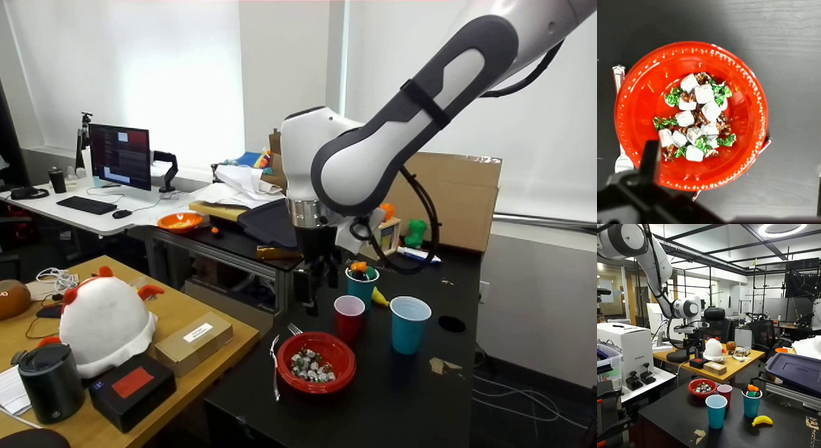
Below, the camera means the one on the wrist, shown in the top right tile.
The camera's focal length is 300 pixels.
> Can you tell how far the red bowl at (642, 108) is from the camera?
358 millimetres
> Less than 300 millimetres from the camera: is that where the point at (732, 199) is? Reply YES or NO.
NO
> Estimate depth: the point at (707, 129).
378 millimetres
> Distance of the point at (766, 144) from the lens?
411 millimetres
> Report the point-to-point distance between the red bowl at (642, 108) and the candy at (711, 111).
83 millimetres
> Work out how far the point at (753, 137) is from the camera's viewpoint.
345 millimetres
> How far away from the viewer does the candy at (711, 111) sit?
369 millimetres
